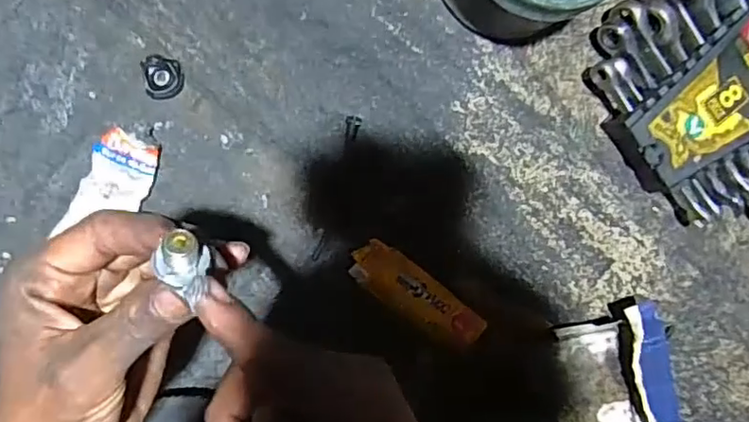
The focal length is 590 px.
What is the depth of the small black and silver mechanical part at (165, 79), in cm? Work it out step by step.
Endpoints: (158, 54), (158, 100)
True span ≈ 3.3 cm
Apparent span = 100 - 54 = 46 px
Distance = focal length × true span / apparent span = 590 × 3.3 / 46 = 42.3 cm
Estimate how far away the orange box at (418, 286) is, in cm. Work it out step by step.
Endpoints: (355, 250), (475, 341)
True span ≈ 11.8 cm
Apparent span = √((475 - 355)² + (341 - 250)²) = 151 px
Distance = focal length × true span / apparent span = 590 × 11.8 / 151 = 46.1 cm
